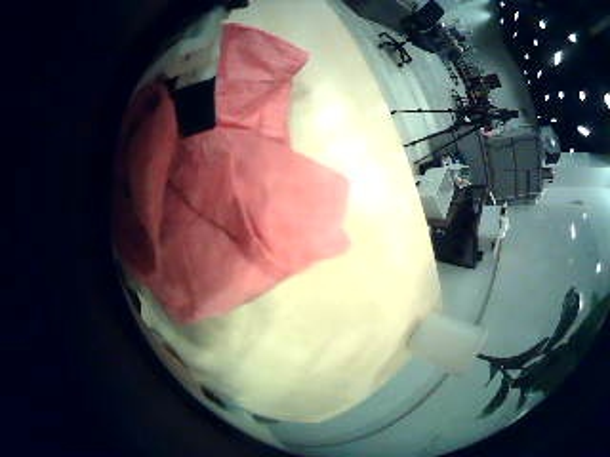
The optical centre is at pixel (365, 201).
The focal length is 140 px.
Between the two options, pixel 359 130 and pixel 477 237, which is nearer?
pixel 359 130

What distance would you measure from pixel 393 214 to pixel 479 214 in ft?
3.701

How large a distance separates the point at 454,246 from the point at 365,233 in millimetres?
1160

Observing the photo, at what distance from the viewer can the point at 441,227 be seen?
1121mm

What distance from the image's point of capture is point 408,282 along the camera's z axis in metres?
0.302

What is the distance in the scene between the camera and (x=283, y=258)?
13.6 cm

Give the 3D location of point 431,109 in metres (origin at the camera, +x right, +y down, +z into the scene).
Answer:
(1.113, -1.555, 2.023)

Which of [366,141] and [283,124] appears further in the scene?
[366,141]

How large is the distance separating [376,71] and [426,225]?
1.802m

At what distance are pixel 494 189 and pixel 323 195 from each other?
2206mm

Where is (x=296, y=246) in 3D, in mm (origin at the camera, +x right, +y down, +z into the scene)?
(-77, 50, 145)

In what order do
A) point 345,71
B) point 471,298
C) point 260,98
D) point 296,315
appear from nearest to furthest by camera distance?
point 260,98 < point 296,315 < point 345,71 < point 471,298

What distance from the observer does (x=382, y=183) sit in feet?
0.813

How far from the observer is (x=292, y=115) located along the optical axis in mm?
152

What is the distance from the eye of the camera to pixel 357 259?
0.215m

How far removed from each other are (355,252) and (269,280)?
126 millimetres

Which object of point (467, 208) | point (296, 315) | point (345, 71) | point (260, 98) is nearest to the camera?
point (260, 98)

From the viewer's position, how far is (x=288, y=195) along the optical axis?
135 millimetres

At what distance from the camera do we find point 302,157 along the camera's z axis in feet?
0.472

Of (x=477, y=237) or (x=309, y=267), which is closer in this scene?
(x=309, y=267)

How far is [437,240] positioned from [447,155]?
100.7cm

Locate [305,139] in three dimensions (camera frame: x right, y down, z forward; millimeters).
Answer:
(-77, -79, 167)

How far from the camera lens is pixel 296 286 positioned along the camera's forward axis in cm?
15.7
